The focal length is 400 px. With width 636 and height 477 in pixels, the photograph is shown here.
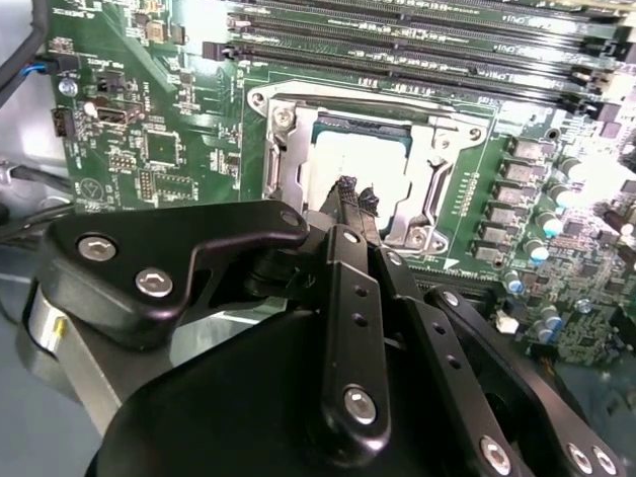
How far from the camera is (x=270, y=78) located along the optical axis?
16.8 centimetres

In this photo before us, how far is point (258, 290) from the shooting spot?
107 millimetres

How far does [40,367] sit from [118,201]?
145mm

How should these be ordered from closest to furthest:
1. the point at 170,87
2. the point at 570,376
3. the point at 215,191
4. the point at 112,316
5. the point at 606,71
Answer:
the point at 112,316
the point at 606,71
the point at 170,87
the point at 215,191
the point at 570,376

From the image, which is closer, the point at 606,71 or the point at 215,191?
the point at 606,71

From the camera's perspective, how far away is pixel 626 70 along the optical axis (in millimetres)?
141

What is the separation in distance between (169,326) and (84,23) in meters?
0.160

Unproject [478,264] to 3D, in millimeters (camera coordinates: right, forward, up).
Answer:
(81, 202, -13)

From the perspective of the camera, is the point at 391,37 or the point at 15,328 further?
the point at 15,328

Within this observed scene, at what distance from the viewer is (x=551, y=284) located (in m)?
0.204

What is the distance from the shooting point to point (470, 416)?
0.070 meters

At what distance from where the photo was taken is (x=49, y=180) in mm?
222

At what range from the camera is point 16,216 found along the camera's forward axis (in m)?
0.239

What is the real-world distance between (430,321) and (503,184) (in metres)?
0.107

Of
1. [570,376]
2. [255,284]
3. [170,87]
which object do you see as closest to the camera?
[255,284]

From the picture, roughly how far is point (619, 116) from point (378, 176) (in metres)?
0.100

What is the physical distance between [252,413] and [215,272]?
0.131 ft

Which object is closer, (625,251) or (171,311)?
(171,311)

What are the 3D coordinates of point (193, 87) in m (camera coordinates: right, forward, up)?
(-0.054, 0.174, 0.066)

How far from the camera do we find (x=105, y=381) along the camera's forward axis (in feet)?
0.210

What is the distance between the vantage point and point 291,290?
110 millimetres

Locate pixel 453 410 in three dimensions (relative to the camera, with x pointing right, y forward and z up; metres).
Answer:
(0.024, 0.070, -0.030)
